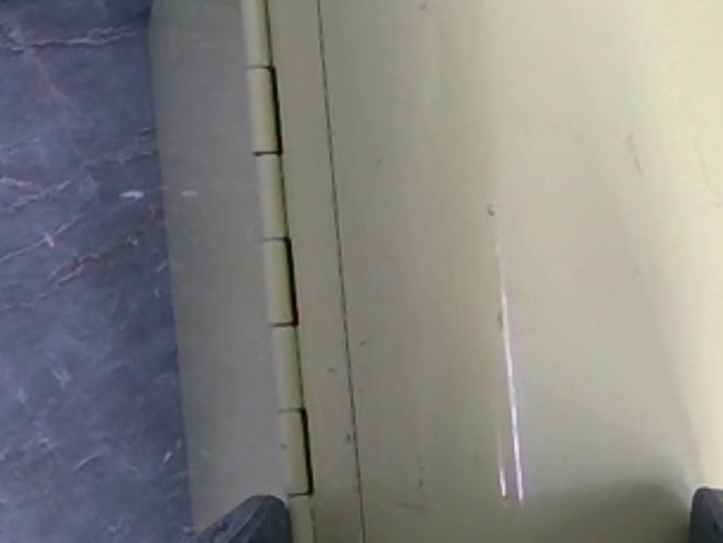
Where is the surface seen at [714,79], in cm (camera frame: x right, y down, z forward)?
(5.3, -2.9, 15.0)

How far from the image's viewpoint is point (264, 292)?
16.1 centimetres

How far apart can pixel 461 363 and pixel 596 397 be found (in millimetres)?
20

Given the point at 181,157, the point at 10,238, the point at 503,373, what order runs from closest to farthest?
the point at 503,373 → the point at 181,157 → the point at 10,238

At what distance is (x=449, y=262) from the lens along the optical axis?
0.137 metres

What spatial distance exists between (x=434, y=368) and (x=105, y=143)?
208 mm

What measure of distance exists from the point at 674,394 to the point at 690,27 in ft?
0.177

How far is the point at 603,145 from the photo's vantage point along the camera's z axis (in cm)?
14.2

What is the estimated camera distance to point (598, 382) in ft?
0.454

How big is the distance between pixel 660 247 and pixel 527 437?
0.034 m

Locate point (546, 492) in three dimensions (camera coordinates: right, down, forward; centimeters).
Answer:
(2.5, 3.0, 13.5)

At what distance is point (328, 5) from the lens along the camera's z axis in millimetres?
149

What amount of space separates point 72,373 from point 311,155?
0.182m

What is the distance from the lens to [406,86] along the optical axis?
5.54 inches

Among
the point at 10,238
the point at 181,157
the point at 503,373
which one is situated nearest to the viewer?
the point at 503,373

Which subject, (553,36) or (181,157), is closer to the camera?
(553,36)

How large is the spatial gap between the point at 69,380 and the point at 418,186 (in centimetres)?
19.9

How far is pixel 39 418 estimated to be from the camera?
30.7 cm

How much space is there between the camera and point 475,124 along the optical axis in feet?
0.452

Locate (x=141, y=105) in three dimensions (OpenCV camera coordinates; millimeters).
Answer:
(-64, -48, 324)

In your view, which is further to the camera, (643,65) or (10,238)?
(10,238)

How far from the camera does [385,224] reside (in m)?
0.142

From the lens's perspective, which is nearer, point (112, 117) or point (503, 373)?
point (503, 373)
